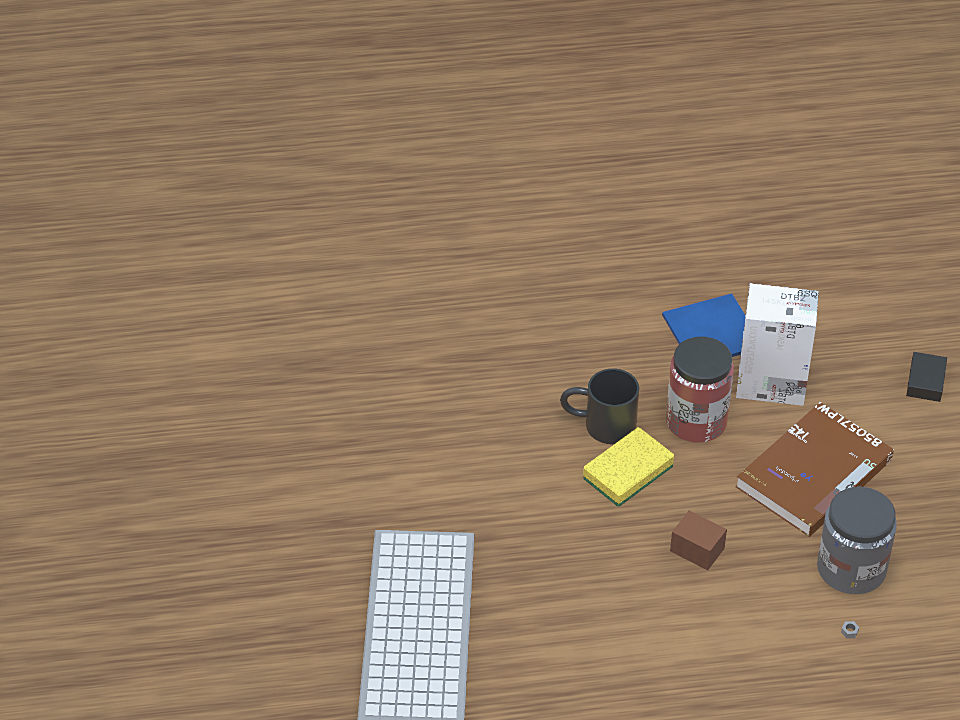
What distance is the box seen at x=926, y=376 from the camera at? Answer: approximately 3.14 meters
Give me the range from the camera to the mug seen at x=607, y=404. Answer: approximately 3.03 meters
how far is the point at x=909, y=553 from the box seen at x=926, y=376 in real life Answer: approximately 0.30 meters
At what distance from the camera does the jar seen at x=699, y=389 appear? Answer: approximately 3.00 meters
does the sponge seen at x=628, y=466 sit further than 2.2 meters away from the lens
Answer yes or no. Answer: yes
